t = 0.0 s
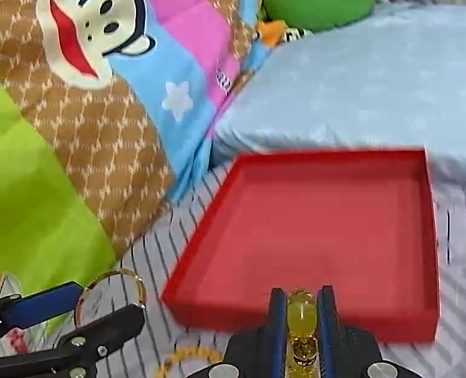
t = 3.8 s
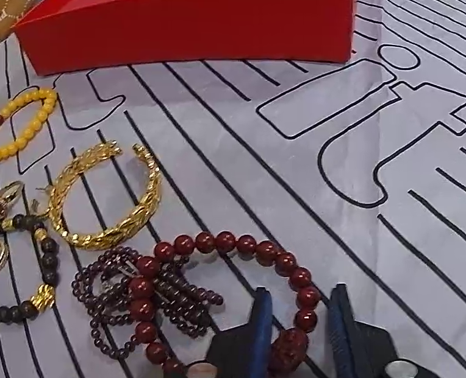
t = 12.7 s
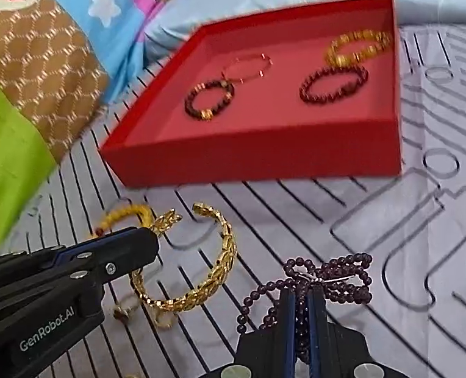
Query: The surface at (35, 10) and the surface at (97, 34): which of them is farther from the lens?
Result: surface at (97, 34)
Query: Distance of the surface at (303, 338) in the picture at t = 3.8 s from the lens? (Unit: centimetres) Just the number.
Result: 11.3
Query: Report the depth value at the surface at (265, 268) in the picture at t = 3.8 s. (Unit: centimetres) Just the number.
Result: 13.5
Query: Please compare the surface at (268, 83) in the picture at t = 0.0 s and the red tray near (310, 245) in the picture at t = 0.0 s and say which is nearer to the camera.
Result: red tray near (310, 245) in the picture at t = 0.0 s
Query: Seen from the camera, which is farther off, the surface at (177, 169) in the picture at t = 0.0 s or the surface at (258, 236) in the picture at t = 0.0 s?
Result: surface at (177, 169) in the picture at t = 0.0 s
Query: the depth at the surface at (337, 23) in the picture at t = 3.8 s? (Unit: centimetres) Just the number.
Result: 17.8
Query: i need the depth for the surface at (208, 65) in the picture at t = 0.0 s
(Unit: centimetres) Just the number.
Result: 61.3
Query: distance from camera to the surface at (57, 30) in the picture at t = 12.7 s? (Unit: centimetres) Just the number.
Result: 45.0
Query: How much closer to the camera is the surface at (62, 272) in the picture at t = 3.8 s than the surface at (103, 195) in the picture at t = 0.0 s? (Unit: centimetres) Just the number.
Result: 31.8
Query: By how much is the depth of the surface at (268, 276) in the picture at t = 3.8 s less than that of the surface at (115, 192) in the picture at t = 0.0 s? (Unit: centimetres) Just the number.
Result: 34.3
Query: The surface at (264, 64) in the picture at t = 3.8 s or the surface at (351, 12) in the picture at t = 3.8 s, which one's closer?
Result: surface at (351, 12) in the picture at t = 3.8 s
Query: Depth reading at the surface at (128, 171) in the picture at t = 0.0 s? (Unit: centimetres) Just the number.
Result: 48.7
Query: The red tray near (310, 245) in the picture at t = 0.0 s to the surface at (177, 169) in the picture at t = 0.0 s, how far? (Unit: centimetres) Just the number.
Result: 24.9
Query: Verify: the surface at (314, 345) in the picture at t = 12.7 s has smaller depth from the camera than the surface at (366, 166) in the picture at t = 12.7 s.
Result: yep
